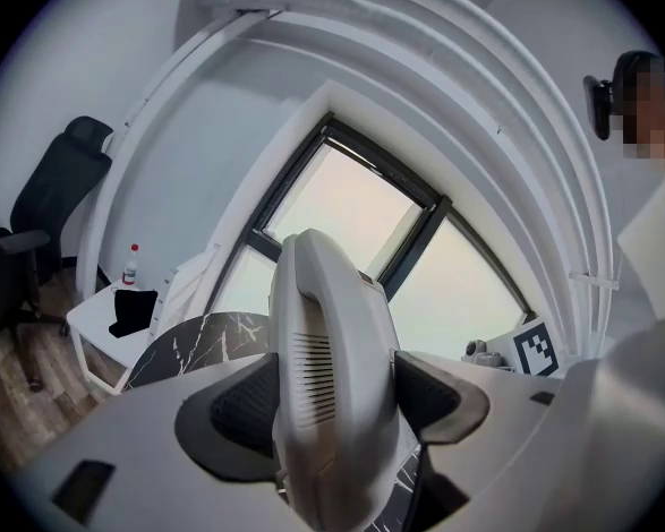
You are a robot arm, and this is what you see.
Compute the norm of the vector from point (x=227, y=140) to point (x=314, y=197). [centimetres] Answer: ~57.0 centimetres.
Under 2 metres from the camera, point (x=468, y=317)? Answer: Yes.
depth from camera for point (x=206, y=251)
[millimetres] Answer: ~556 millimetres.
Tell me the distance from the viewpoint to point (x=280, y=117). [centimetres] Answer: ~62.4 centimetres.
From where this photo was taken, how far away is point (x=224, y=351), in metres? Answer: ~0.391 metres.
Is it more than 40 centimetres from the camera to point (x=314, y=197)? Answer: Yes.
